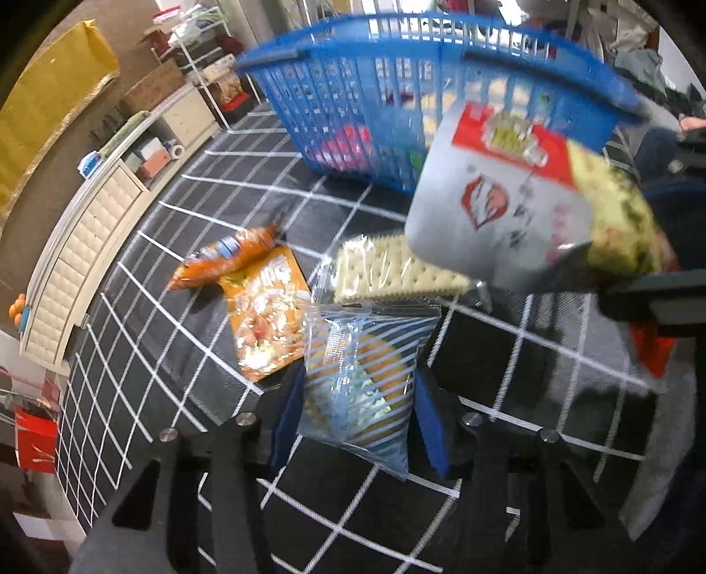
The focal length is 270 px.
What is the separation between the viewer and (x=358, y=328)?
4.51 inches

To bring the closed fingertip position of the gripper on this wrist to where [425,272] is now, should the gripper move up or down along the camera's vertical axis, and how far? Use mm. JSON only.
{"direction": "up", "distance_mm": 48}

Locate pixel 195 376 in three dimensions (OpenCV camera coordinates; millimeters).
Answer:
(-121, 60, 171)

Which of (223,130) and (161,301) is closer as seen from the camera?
(161,301)

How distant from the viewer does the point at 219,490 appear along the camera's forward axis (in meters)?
0.04

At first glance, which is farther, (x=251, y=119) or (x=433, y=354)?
(x=251, y=119)

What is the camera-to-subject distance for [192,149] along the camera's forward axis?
117.9cm

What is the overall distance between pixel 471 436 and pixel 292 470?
0.380 feet

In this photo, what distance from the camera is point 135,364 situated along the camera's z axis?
187 mm

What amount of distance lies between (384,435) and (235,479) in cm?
7.0

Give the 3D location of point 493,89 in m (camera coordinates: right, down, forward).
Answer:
(0.062, -0.093, 0.084)

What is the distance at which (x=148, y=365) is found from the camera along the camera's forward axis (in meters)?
0.18

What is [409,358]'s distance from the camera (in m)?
0.11

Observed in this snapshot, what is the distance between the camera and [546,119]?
82 mm

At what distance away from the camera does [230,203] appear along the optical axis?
0.803 ft

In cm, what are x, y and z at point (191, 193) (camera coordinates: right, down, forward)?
(-20.8, -12.9, 27.7)

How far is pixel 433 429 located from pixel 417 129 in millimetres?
154

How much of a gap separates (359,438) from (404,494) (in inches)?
2.17

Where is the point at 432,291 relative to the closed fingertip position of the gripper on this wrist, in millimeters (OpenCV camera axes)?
(42, -38, 17)

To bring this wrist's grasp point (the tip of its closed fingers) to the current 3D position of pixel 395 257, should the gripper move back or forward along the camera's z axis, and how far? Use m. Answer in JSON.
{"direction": "forward", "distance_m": 0.031}

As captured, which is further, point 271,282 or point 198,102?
point 198,102

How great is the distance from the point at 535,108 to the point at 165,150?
1623mm

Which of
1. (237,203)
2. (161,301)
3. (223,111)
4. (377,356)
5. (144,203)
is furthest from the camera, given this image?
(223,111)

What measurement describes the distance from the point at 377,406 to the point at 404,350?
26mm

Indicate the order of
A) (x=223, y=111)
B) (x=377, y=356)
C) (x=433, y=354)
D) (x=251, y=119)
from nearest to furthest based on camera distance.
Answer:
(x=377, y=356), (x=433, y=354), (x=251, y=119), (x=223, y=111)

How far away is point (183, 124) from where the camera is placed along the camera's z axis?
104.6cm

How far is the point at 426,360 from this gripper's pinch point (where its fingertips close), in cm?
4.3
